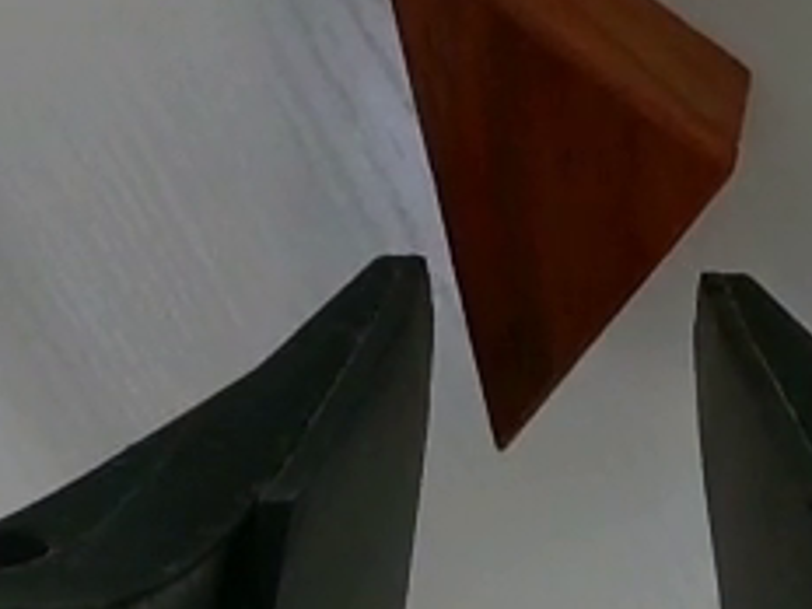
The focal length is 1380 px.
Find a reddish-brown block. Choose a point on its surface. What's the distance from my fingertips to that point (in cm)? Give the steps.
Where the fingertips would meet: at (548, 308), depth ≈ 14.9 cm
Reddish-brown block: at (575, 106), depth ≈ 12.8 cm
Ahead = object depth - fingertip depth = 12.8 - 14.9 = -2.1 cm
Right of the fingertips ≈ 0.3 cm
Down from the fingertips ≈ -2.2 cm
Distance = √(ahead² + right² + down²) = √((-2.1)² + 0.3² + (-2.2)²) = 3.1 cm
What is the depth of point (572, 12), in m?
0.13
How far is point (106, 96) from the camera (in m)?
0.17
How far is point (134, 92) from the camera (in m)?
0.17
